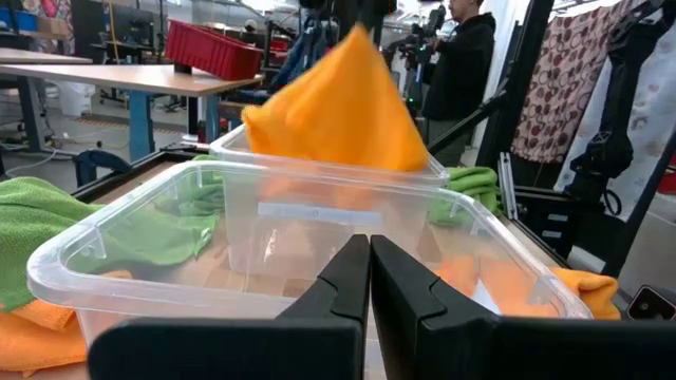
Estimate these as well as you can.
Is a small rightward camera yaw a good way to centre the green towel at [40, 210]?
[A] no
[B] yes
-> A
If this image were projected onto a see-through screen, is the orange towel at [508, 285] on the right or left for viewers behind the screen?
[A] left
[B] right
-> A
